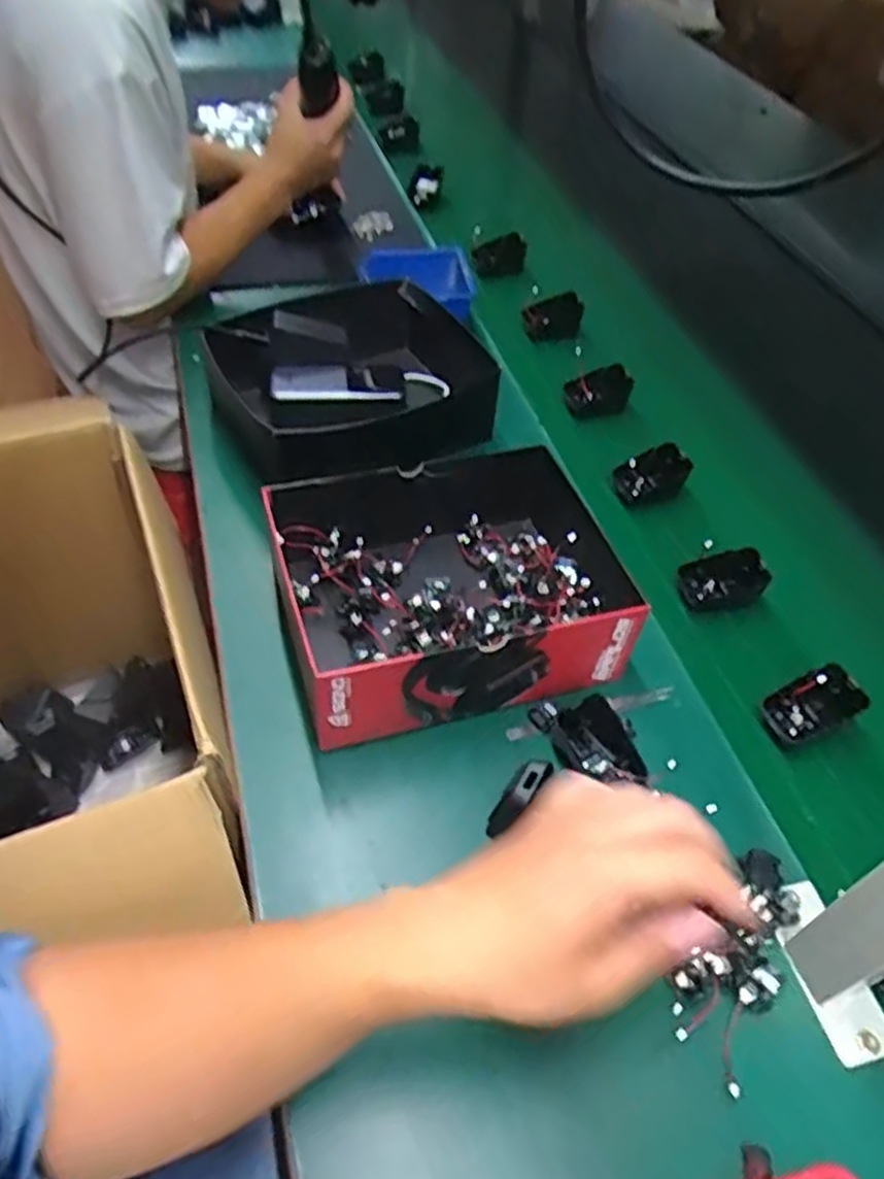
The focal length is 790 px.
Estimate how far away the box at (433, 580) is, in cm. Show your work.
Edges: (287, 635), (617, 557)
Actual size ~ 26.7 cm
Apparent size = sqrt((617 - 287)**2 + (635 - 557)**2) = 339 px
Distance = focal length * actual size / apparent size = 790 * 26.7 / 339 = 62.2 cm
